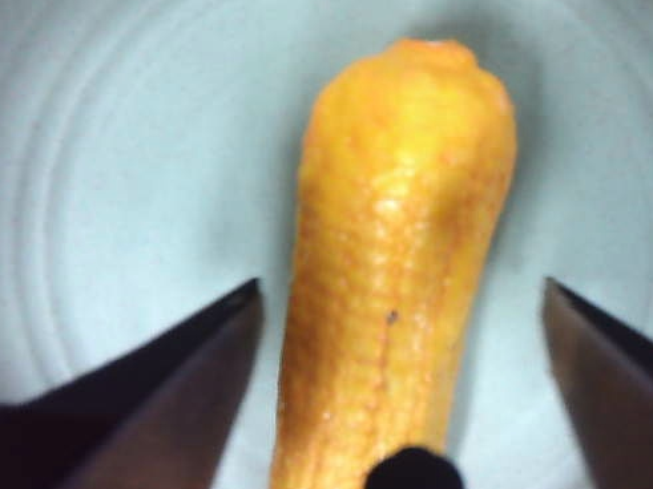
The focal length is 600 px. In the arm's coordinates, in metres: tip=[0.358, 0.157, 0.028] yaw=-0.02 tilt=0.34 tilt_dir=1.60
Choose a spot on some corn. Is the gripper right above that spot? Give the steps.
Corn: pixel (394, 274)
Where the gripper would land: (403, 293)
Gap right in the picture: about -0.002 m
Gap up in the picture: about 0.009 m
Picture right, in the arm's axes = (cos(yaw), sin(yaw)) = (cos(-0.02), sin(-0.02)) = (1.000, -0.020)
Picture up, in the arm's axes = (-sin(yaw), cos(yaw)) = (0.020, 1.000)
Move = gap right * picture right + gap up * picture up = -0.002 * (1.000, -0.020) + 0.009 * (0.020, 1.000) = (-0.002, 0.009) m
New position = tip + move = (0.358, 0.157) + (-0.002, 0.009) = (0.356, 0.166) m
Distance to move = sqrt((-0.002)^2 + 0.009^2) = 0.009 m
Lined up (within 0.02 m)? 0.009 < 0.02, so yes
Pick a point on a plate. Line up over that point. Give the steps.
Plate: pixel (113, 126)
Where the gripper would land: (403, 293)
Gap right in the picture: about -0.070 m
Gap up in the picture: about 0.037 m
Picture right, in the arm's axes = (cos(yaw), sin(yaw)) = (cos(-0.02), sin(-0.02)) = (1.000, -0.020)
Picture up, in the arm's axes = (-sin(yaw), cos(yaw)) = (0.020, 1.000)
Move = gap right * picture right + gap up * picture up = -0.070 * (1.000, -0.020) + 0.037 * (0.020, 1.000) = (-0.069, 0.038) m
New position = tip + move = (0.358, 0.157) + (-0.069, 0.038) = (0.289, 0.195) m
Distance to move = sqrt((-0.069)^2 + 0.038^2) = 0.079 m
Lined up already (within 0.02 m)? 0.079 >= 0.02, so no
